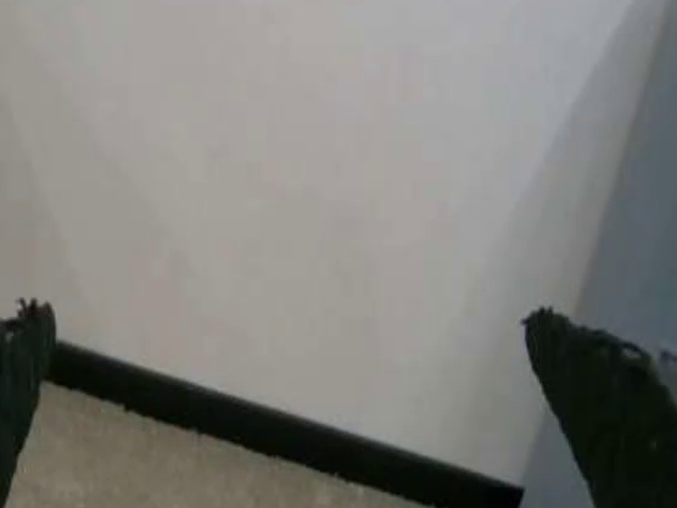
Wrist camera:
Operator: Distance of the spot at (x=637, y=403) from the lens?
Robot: That's 10.7 cm.
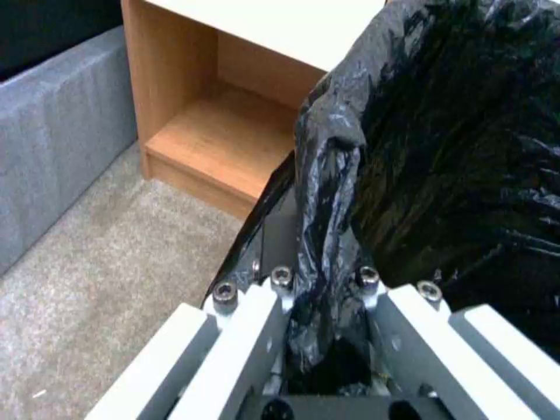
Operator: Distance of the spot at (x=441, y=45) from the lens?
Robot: That's 14.9 cm.
